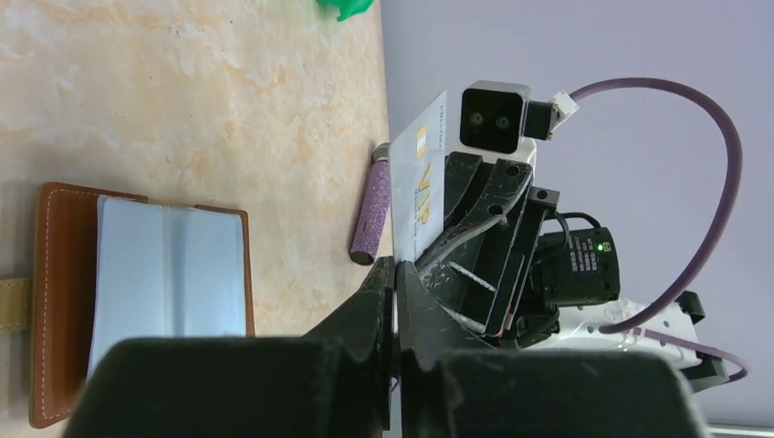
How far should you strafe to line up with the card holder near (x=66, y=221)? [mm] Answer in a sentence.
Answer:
In the left-right direction, the card holder near (x=66, y=221) is displaced from the claw by 146 millimeters to the left.
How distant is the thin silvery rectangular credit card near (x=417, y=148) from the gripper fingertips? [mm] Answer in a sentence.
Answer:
From the end effector fingertips to the thin silvery rectangular credit card near (x=417, y=148) it is 46 millimeters.
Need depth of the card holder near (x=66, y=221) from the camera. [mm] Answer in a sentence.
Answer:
Looking through the camera, the card holder near (x=66, y=221) is about 174 millimeters away.
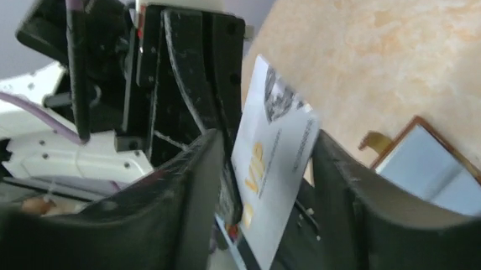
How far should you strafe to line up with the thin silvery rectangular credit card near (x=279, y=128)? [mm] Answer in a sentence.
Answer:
In the left-right direction, the thin silvery rectangular credit card near (x=279, y=128) is displaced from the claw by 5 millimeters to the right.
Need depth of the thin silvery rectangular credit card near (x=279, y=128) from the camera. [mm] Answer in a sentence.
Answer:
Looking through the camera, the thin silvery rectangular credit card near (x=279, y=128) is about 147 millimeters away.
